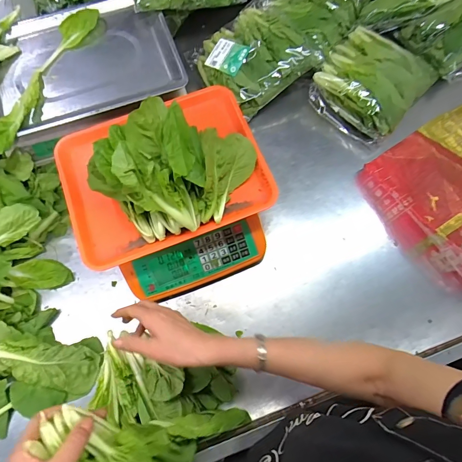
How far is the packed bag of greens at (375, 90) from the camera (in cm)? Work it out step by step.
Edges: (333, 47), (407, 111)
Physical size ≈ 18.5 cm
Size in the image = √((407 - 333)² + (111 - 47)²) = 98 px
Focal length ≈ 350 px
Depth = focal length × physical size / size in the image = 350 × 18.5 / 98 = 66.1 cm
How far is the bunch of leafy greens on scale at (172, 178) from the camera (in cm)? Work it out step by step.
Edges: (116, 125), (218, 223)
Physical size ≈ 19.6 cm
Size in the image = √((218 - 116)² + (223 - 125)²) = 141 px
Depth = focal length × physical size / size in the image = 350 × 19.6 / 141 = 48.7 cm
